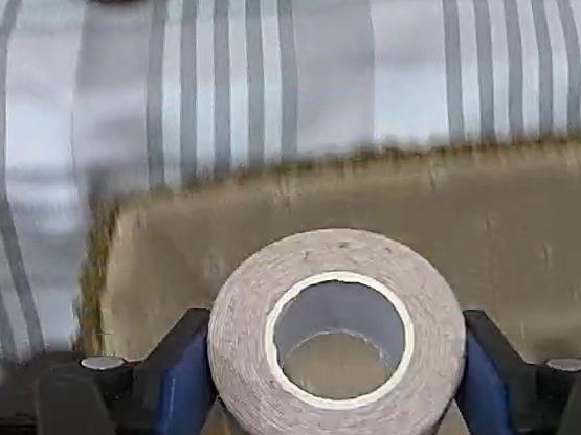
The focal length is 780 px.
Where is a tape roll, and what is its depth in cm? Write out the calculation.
Position in the image: (313, 283)
Edge pixels: (209, 360), (462, 360)
Size in the image = 462 − 209 = 253 px
True size ≈ 4.3 cm
Distance = focal length × true size / size in the image = 780 × 4.3 / 253 = 13.3 cm
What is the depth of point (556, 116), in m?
0.253
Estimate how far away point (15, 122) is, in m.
0.227
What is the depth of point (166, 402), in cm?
10.7
